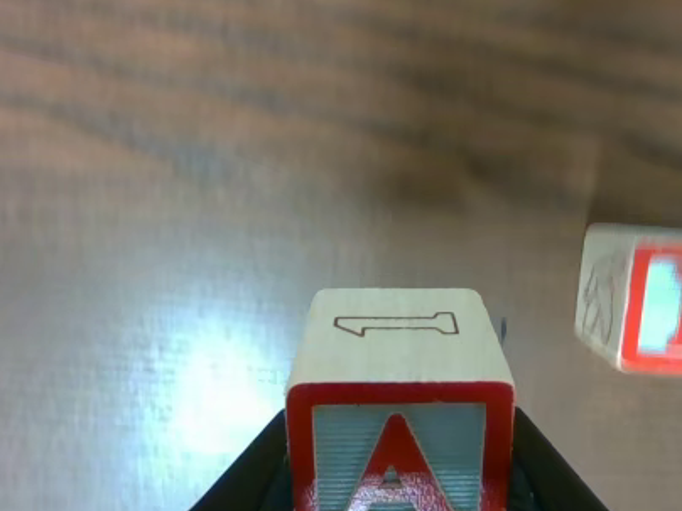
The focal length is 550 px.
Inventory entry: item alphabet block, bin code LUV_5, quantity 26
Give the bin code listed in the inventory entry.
The bin code is LUV_5.

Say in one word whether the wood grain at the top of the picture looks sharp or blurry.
Blurry

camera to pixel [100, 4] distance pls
About 6 inches

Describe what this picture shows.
A dark gripper holds a wooden block with a red border and a red letter A, while another red-bordered block sits at the right on a brown wood-grain surface.

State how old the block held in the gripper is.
I can't tell the block's age from the photo.

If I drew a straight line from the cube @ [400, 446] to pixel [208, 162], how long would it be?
About 4 inches

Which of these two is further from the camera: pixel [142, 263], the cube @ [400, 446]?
Pixel [142, 263]

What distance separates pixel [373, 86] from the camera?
About 6 inches

